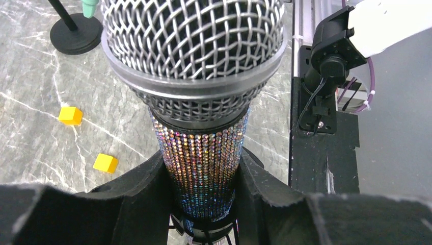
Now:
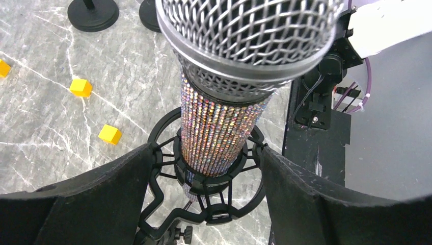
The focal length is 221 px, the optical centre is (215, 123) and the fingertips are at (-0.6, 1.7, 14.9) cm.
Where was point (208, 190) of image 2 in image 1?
[212, 237]
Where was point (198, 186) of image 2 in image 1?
[200, 235]
